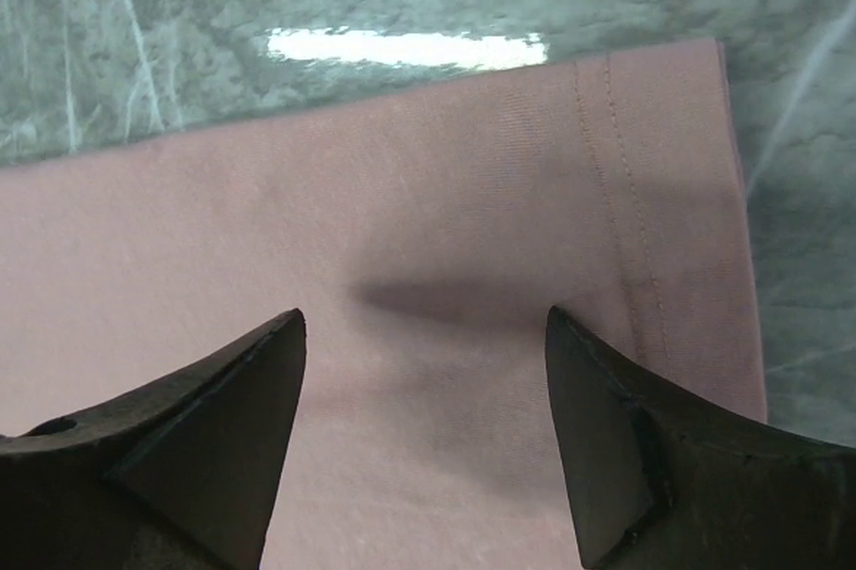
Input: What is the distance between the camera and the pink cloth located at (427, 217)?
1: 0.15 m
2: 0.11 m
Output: 1
